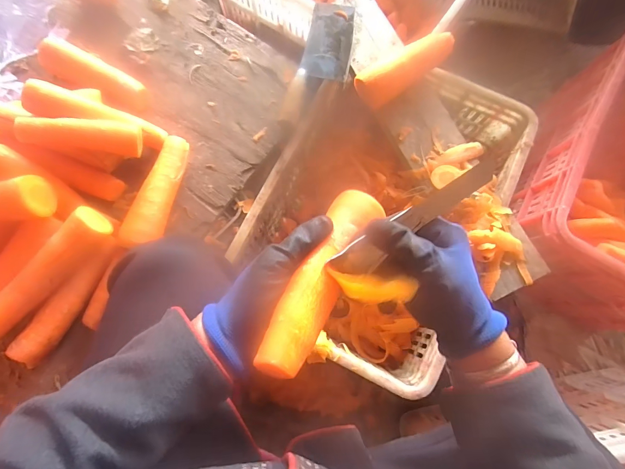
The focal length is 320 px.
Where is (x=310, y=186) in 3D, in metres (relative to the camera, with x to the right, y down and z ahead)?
(-0.005, -0.095, 0.644)

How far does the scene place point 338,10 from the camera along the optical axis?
551 millimetres

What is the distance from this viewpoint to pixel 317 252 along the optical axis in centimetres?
29.6

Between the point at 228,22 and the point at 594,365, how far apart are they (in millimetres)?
1038

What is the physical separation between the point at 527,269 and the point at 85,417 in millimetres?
540

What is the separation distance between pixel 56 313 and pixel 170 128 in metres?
0.313

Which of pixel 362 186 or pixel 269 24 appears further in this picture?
pixel 269 24

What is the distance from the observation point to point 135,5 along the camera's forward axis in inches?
21.59

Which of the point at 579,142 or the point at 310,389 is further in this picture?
the point at 310,389

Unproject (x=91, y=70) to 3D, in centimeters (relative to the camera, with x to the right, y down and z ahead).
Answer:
(-33.9, -25.2, 48.4)

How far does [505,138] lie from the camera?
614 mm

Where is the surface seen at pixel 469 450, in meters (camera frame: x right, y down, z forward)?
(0.136, 0.189, 0.289)

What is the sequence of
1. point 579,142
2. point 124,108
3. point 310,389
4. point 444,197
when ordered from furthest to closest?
point 310,389
point 579,142
point 124,108
point 444,197

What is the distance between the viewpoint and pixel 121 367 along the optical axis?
0.836 feet

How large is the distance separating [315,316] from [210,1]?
0.895 meters

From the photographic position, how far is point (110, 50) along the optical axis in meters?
0.529

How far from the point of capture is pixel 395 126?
51.4 centimetres

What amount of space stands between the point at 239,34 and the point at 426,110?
353 mm

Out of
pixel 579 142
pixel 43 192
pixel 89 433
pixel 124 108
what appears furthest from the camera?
pixel 579 142

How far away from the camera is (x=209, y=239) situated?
488mm

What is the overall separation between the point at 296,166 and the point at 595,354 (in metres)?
0.784

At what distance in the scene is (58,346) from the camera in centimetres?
43.6

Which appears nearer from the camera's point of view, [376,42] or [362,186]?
[376,42]
